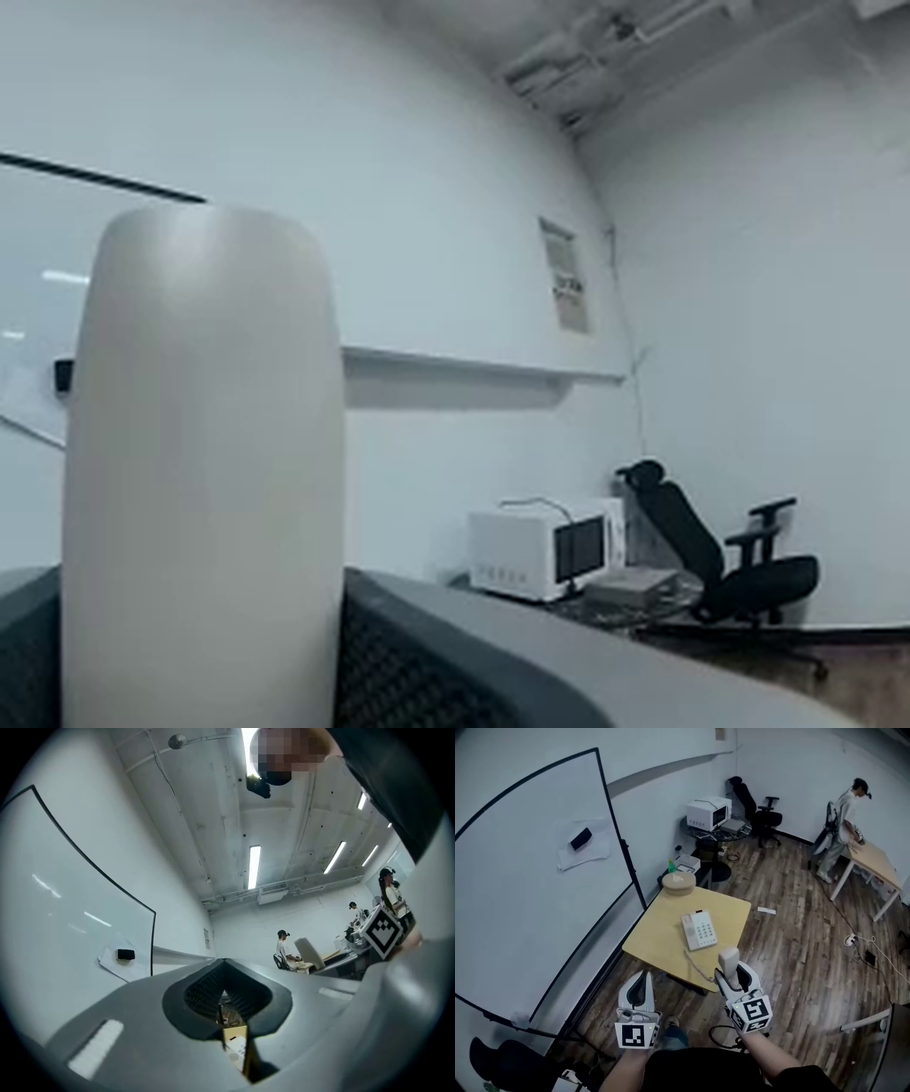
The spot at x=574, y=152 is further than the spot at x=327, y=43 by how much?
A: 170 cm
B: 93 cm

A: 170 cm

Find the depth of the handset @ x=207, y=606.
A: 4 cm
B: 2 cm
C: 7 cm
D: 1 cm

C: 7 cm

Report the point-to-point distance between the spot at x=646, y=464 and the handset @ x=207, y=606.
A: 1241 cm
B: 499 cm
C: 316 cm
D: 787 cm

C: 316 cm

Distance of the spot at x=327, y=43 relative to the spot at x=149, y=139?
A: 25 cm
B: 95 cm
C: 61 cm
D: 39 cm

B: 95 cm

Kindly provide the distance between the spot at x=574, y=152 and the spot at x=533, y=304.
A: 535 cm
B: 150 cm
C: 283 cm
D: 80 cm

B: 150 cm

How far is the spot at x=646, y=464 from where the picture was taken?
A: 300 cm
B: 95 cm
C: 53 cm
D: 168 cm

A: 300 cm

